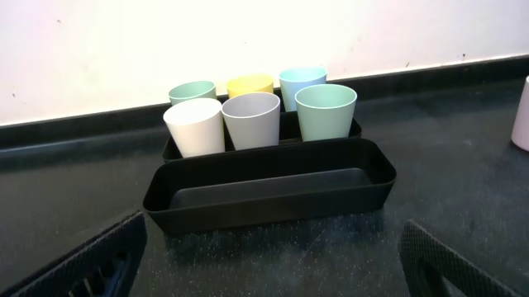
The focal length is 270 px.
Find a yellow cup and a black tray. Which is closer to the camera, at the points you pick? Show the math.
Yellow cup: pixel (259, 79), depth: about 43.4 cm
Black tray: pixel (315, 178), depth: about 33.8 cm
Depths: 33.8 < 43.4
Closer to the camera: black tray
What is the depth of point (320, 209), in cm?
27.1
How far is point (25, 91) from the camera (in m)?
0.482
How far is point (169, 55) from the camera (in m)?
0.459
